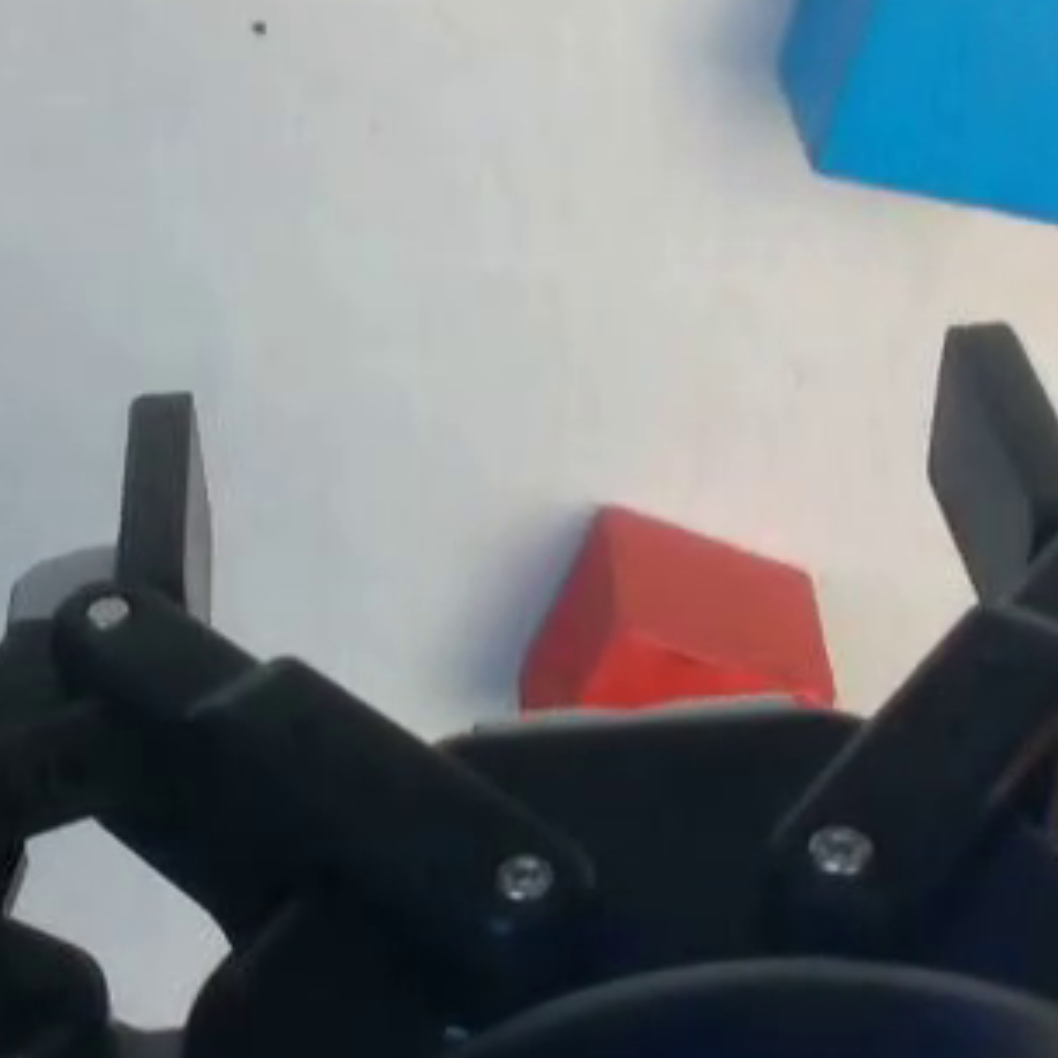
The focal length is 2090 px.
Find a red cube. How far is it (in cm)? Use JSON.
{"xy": [675, 617], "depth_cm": 43.1}
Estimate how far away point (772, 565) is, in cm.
46.2
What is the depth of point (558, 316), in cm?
43.2
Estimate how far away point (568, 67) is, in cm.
40.1
